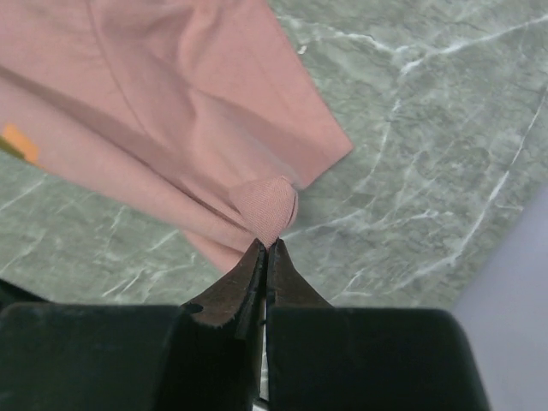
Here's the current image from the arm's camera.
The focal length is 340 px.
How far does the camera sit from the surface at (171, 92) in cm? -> 25.1 cm
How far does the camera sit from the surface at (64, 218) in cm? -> 26.0 cm
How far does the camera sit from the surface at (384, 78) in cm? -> 27.5 cm
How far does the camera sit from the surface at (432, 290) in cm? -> 32.9 cm
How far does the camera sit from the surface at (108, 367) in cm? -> 3.0 cm
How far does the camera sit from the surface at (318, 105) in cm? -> 27.1 cm
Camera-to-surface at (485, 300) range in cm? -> 33.1 cm
